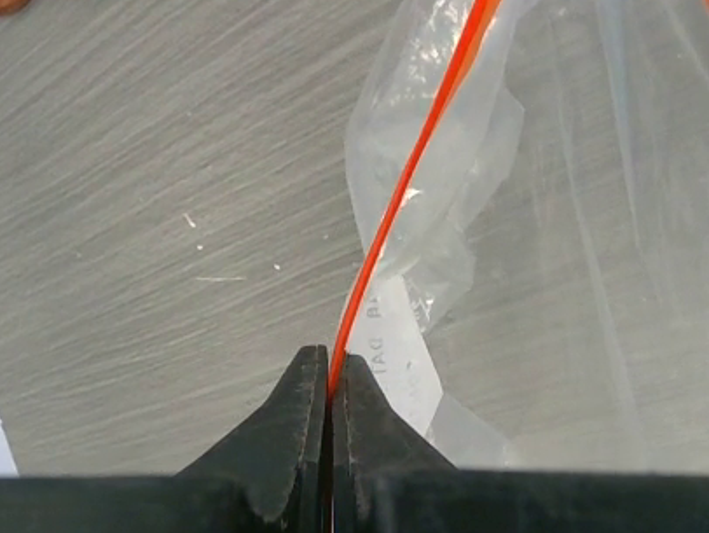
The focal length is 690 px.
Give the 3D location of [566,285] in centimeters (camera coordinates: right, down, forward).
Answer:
(9.9, 0.9, 32.2)

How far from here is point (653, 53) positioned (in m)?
0.29

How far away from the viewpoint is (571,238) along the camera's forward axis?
0.32 meters

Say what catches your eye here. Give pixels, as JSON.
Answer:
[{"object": "clear zip-top bag", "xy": [596, 245]}]

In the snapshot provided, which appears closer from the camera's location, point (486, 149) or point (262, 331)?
point (486, 149)

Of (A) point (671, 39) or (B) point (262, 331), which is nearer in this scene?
(A) point (671, 39)

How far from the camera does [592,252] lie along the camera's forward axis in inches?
12.41

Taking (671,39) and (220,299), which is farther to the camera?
(220,299)

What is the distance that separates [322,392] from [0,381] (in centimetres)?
48.5

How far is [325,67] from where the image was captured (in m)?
0.36

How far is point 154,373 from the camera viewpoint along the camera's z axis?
1.451 ft

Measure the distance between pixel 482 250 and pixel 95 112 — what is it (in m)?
0.27

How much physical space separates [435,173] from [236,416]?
0.659 feet

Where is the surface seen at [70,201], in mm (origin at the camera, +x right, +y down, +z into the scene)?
(-192, -44, 457)

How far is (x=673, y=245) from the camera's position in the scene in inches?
11.82

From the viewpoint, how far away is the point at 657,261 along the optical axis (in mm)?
303

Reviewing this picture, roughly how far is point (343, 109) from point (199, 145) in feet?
0.32

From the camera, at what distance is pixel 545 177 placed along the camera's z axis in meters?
0.32
